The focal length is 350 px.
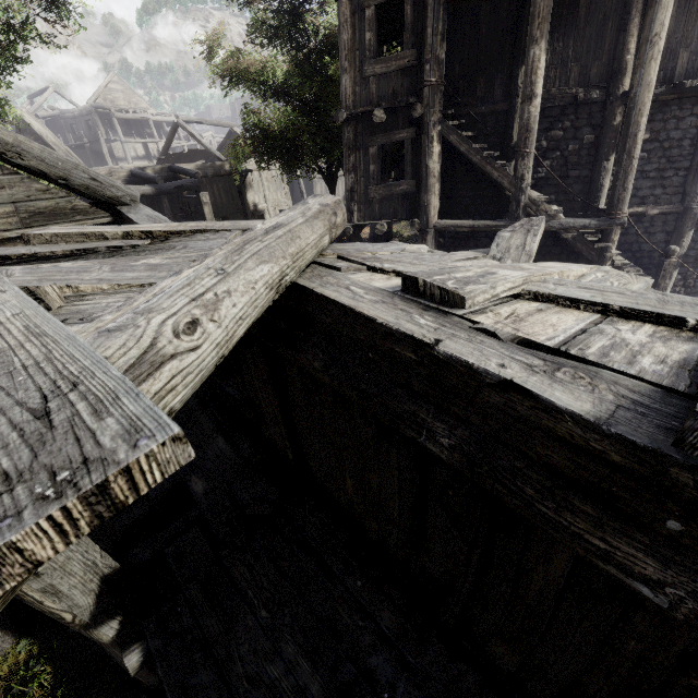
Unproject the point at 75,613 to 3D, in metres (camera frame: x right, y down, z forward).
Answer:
(-2.47, 2.39, 3.15)

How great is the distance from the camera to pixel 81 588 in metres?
3.10

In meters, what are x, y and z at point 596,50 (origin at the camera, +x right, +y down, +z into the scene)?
(6.45, -7.79, 9.11)

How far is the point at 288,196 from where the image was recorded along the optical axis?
2888cm

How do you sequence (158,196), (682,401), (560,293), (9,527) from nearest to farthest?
(9,527), (682,401), (560,293), (158,196)

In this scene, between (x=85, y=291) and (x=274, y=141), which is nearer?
(x=85, y=291)

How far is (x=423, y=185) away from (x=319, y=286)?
8.41 meters

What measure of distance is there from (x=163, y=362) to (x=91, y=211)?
5.99m

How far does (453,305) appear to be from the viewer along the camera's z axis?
2057 millimetres

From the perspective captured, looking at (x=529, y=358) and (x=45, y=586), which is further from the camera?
(x=45, y=586)

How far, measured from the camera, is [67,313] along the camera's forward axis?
5.07ft

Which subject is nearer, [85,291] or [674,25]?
[85,291]

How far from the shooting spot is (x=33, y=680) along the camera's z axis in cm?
470

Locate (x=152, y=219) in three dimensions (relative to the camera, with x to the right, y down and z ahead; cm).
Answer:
(-288, -189, 510)

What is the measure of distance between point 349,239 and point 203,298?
32.0ft

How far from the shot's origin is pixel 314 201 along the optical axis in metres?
3.06

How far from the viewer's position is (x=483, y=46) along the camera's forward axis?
376 inches

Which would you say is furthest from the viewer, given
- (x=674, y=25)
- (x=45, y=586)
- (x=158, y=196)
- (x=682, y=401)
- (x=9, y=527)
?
(x=158, y=196)

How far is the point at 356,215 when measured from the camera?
10.4 meters

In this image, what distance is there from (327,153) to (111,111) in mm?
32347

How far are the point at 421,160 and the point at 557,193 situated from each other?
473 cm

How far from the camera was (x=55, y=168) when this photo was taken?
16.5 feet

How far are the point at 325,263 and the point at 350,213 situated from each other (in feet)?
27.2
